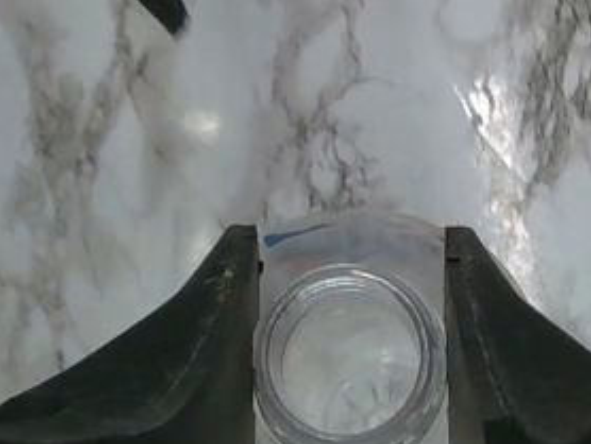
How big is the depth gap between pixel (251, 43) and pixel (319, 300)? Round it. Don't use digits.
Twenty-nine centimetres.

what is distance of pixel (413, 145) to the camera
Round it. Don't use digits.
Thirty-nine centimetres.

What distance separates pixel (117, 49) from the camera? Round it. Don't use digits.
Forty-three centimetres.

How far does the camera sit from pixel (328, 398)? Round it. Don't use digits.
Thirteen centimetres.

